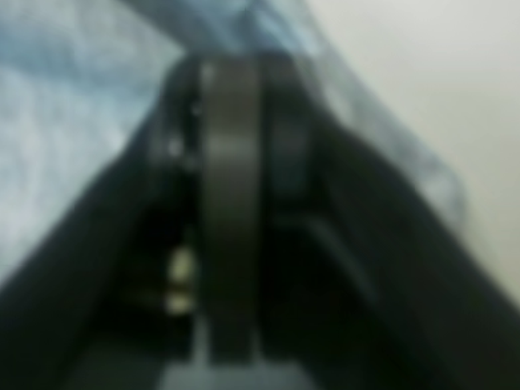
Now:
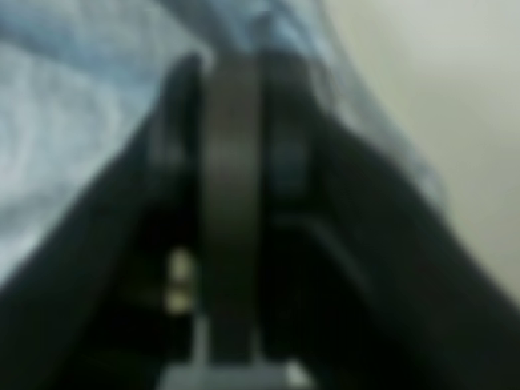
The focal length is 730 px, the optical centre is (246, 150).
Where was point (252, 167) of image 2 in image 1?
moved
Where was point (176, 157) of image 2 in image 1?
on the gripper
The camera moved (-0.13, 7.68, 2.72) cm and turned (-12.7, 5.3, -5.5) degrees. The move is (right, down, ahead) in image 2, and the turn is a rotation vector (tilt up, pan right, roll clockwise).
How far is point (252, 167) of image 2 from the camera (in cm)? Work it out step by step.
Match in image 1: it moved, so can't triangulate
Depth by eye ≈ 8.9 cm
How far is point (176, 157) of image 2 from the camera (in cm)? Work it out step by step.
Match in image 1: it moves with the camera, so can't triangulate
Depth by eye ≈ 9.1 cm
